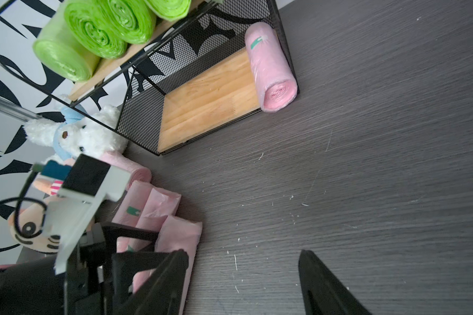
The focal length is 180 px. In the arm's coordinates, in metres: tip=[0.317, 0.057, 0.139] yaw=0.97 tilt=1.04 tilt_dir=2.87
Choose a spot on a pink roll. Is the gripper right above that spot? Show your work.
Pink roll: pixel (274, 79)
Where the gripper would land: (301, 259)
Offset right in the image ≈ 0.008 m, ignoring height (the point only appears left of the landing spot because of the viewpoint)
Offset up in the image ≈ 0.188 m
Image right, in the arm's axes = (cos(yaw), sin(yaw)) = (cos(0.97), sin(0.97)) = (0.565, 0.825)
Image up, in the arm's axes = (-sin(yaw), cos(yaw)) = (-0.825, 0.565)
Move = offset right × image right + offset up × image up = 0.008 × (0.565, 0.825) + 0.188 × (-0.825, 0.565) = (-0.151, 0.113) m
Goal = tip + move = (0.317, 0.057) + (-0.151, 0.113) = (0.166, 0.170) m
Distance to move = √((-0.151)² + 0.113²) = 0.189 m
Lined up (within 0.02 m)? 0.189 ≥ 0.02, so no
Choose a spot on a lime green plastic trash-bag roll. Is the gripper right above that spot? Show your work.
Lime green plastic trash-bag roll: pixel (58, 50)
Where the gripper would land: (301, 259)
Offset right in the image ≈ -0.180 m
Offset up in the image ≈ 0.183 m
Image right, in the arm's axes = (cos(yaw), sin(yaw)) = (cos(0.97), sin(0.97)) = (0.565, 0.825)
Image up, in the arm's axes = (-sin(yaw), cos(yaw)) = (-0.825, 0.565)
Move = offset right × image right + offset up × image up = -0.180 × (0.565, 0.825) + 0.183 × (-0.825, 0.565) = (-0.253, -0.045) m
Goal = tip + move = (0.317, 0.057) + (-0.253, -0.045) = (0.064, 0.012) m
Distance to move = √((-0.253)² + (-0.045)²) = 0.257 m
Lined up (within 0.02 m)? 0.257 ≥ 0.02, so no
